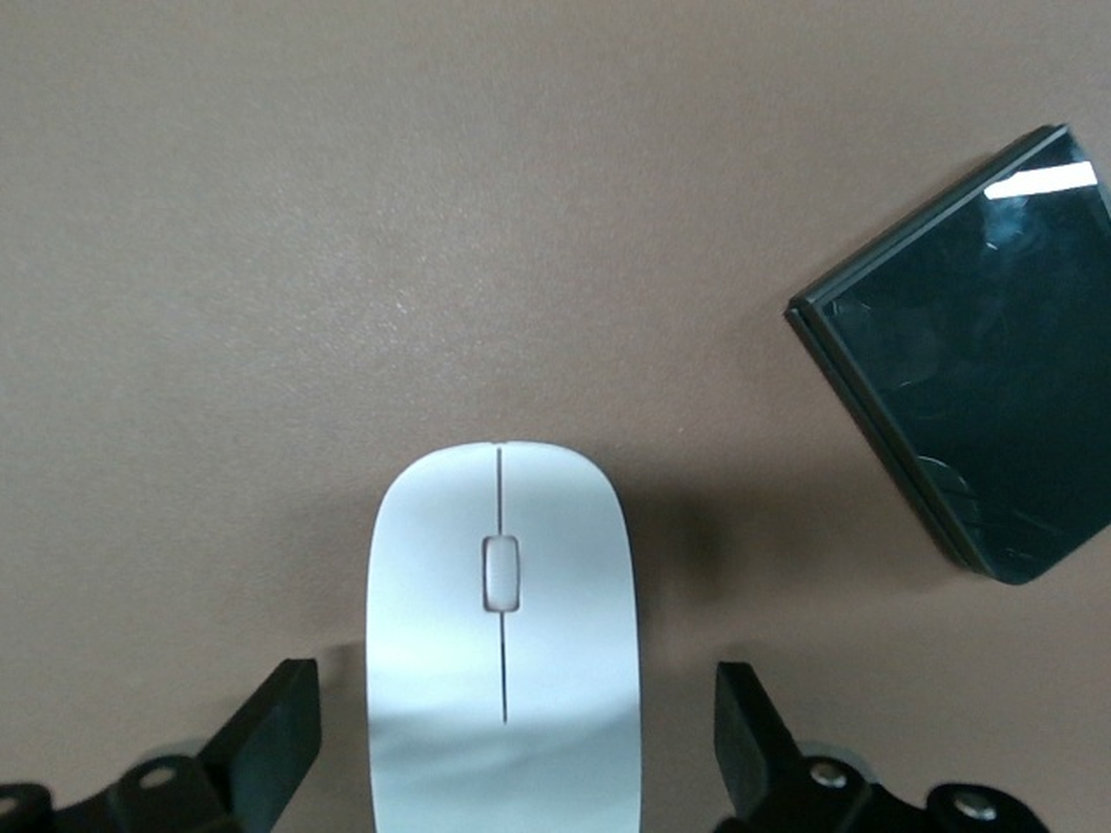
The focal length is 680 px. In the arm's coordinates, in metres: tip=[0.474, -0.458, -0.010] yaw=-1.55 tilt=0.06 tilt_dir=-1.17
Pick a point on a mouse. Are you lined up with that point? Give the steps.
Mouse: pixel (500, 641)
Spot straight below the gripper: (518, 678)
Gap right in the picture ≈ -0.003 m
Gap up in the picture ≈ 0.016 m
Picture right, in the arm's axes = (cos(yaw), sin(yaw)) = (cos(-1.55), sin(-1.55)) = (0.021, -1.000)
Picture up, in the arm's axes = (-sin(yaw), cos(yaw)) = (1.000, 0.021)
Move = gap right × picture right + gap up × picture up = -0.003 × (0.021, -1.000) + 0.016 × (1.000, 0.021) = (0.016, 0.003) m
New position = tip + move = (0.474, -0.458) + (0.016, 0.003) = (0.490, -0.455) m
Length of the move = √(0.016² + 0.003²) = 0.016 m
Lined up (within 0.02 m)? 0.016 < 0.02, so yes
